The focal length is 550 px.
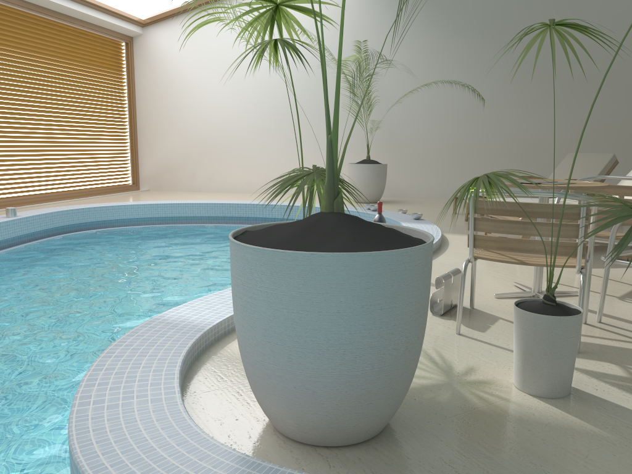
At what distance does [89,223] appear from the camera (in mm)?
7637

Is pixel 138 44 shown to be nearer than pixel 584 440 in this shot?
No

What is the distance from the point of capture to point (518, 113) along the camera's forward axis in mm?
9248

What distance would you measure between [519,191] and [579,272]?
492 mm

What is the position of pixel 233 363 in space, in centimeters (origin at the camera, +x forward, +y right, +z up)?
(235, -35, -55)

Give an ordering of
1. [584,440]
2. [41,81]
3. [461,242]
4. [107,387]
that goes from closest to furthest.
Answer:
1. [584,440]
2. [107,387]
3. [461,242]
4. [41,81]

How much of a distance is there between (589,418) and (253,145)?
361 inches

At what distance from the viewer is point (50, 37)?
8.93m

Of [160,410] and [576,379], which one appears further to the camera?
[576,379]

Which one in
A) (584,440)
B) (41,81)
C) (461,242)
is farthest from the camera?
(41,81)

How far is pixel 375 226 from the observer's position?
5.69 feet

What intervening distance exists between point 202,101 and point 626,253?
892 cm

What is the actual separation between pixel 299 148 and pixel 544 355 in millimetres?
8604

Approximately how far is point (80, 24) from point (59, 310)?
23.1ft

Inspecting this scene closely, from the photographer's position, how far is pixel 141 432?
5.36 ft

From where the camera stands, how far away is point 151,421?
1697mm

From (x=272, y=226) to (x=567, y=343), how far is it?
1160 millimetres

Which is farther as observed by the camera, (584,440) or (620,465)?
(584,440)

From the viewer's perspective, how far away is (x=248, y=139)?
10499 mm

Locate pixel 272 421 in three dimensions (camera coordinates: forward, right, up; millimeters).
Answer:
(1752, -139, -592)

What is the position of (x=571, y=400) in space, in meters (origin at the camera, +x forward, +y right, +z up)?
(2.03, 0.95, -0.61)

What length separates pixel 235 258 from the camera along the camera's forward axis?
1653 mm

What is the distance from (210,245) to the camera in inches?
257
